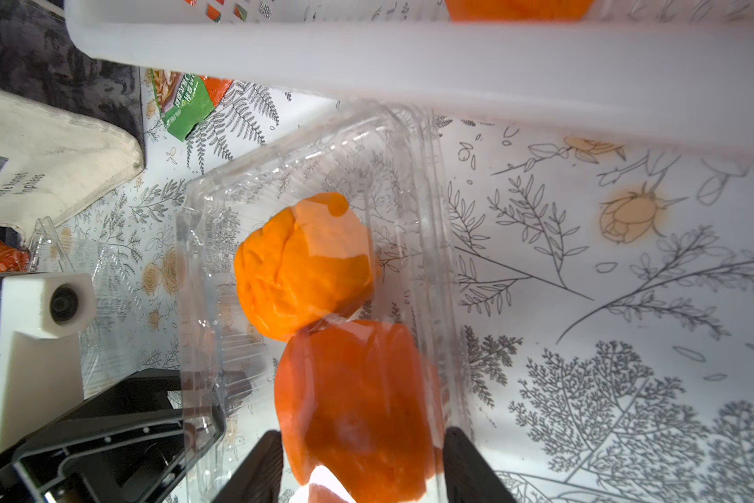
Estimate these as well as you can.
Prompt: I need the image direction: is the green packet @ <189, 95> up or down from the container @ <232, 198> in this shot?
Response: Up

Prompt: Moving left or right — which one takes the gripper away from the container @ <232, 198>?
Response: Right

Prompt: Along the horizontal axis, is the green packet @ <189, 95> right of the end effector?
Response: No

